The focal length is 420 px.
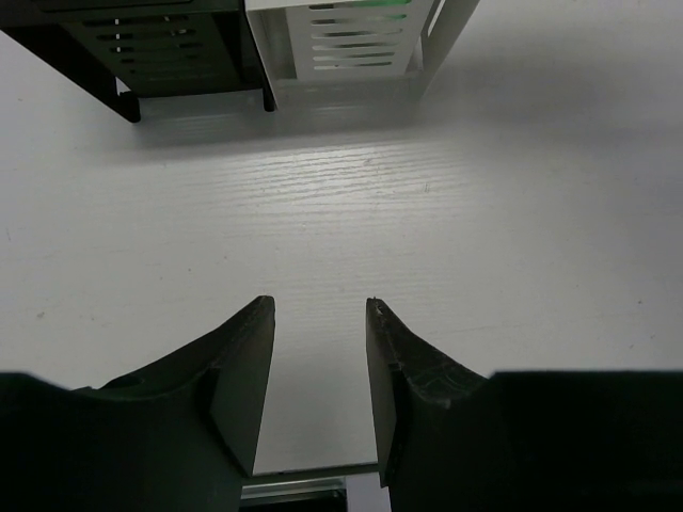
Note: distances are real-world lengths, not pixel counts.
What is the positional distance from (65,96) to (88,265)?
0.127 metres

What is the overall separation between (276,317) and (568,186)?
0.243m

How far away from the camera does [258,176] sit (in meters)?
0.312

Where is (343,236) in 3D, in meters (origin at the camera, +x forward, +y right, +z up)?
(0.314, 0.007, 0.018)

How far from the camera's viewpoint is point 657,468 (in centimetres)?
2.9

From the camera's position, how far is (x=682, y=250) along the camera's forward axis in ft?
1.048

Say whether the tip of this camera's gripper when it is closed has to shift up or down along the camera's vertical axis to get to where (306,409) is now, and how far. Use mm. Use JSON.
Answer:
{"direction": "down", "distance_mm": 95}

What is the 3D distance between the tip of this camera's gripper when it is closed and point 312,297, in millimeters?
165

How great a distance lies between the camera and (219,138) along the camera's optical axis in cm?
31.1

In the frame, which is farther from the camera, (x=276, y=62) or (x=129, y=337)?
(x=129, y=337)

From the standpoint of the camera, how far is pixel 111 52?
222mm

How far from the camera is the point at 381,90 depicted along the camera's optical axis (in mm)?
314

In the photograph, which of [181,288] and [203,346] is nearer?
[203,346]

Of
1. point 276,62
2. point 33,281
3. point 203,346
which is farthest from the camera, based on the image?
point 33,281

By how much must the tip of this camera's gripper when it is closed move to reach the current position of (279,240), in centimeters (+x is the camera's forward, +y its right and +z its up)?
(16.3, -3.5, 3.1)

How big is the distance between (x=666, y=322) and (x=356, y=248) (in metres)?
0.246

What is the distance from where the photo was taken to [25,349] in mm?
309

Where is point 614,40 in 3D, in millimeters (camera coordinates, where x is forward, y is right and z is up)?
(318, 215, 169)

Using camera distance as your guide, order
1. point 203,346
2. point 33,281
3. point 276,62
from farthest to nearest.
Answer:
point 33,281 → point 276,62 → point 203,346

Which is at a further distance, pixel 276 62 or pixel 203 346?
pixel 276 62

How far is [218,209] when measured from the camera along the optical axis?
1.023 feet

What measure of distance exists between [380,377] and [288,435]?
246 millimetres

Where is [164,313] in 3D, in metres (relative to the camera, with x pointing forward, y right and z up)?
(0.311, -0.126, -0.039)

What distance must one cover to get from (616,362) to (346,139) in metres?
0.268

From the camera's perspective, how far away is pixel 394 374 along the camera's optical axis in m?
0.080

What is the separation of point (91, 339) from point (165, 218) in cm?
10.7

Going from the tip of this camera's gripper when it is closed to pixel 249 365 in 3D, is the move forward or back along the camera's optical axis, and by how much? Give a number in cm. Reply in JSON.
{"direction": "back", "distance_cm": 4.2}
